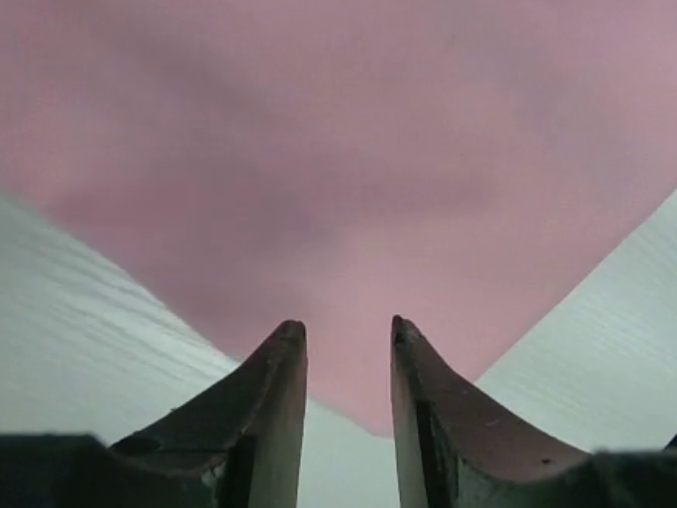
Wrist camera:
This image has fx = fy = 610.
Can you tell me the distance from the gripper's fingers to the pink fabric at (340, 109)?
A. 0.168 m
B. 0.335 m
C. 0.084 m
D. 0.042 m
C. 0.084 m
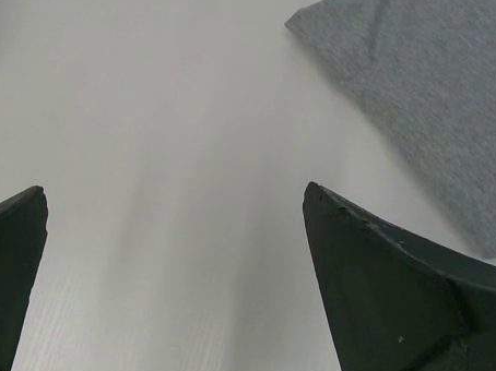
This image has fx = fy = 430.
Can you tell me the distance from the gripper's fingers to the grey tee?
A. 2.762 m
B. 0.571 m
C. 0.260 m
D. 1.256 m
C. 0.260 m
